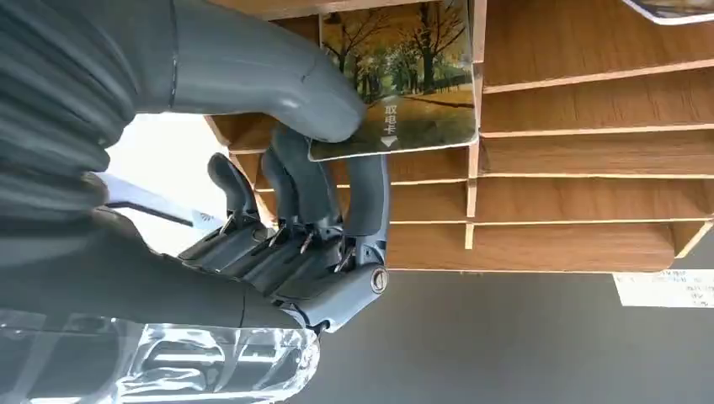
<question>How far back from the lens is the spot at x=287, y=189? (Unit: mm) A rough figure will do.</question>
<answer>about 152 mm</answer>
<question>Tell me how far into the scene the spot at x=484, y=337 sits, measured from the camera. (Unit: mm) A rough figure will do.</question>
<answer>about 273 mm</answer>
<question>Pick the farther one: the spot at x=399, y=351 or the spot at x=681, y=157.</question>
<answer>the spot at x=399, y=351</answer>
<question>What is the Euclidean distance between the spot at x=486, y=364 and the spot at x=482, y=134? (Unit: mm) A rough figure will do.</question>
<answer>about 194 mm</answer>
